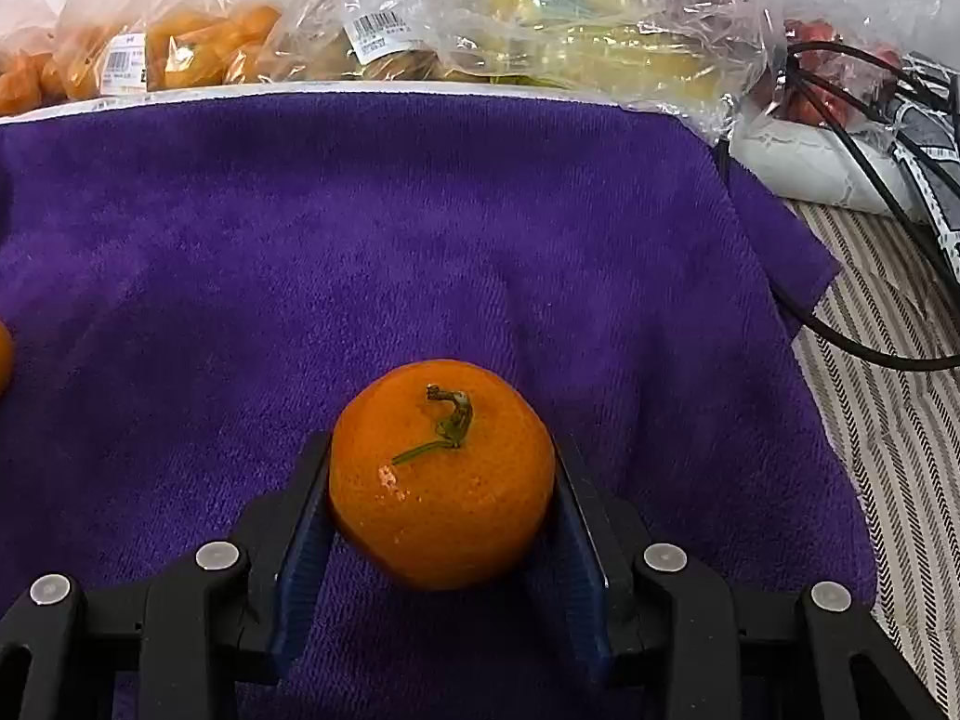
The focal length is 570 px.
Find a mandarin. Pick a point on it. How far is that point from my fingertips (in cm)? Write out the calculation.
Where the fingertips would meet: pixel (445, 460), depth ≈ 12.9 cm
Mandarin: pixel (442, 475), depth ≈ 9.3 cm
Ahead = object depth − fingertip depth = 9.3 − 12.9 = -3.6 cm
Right of the fingertips ≈ -0.1 cm
Down from the fingertips ≈ -0.8 cm
Straight-line distance = √(ahead² + right² + down²) = √((-3.6)² + (-0.1)² + (-0.8)²) = 3.7 cm
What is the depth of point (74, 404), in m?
0.152
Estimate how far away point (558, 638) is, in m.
0.106
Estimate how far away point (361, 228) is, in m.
0.197
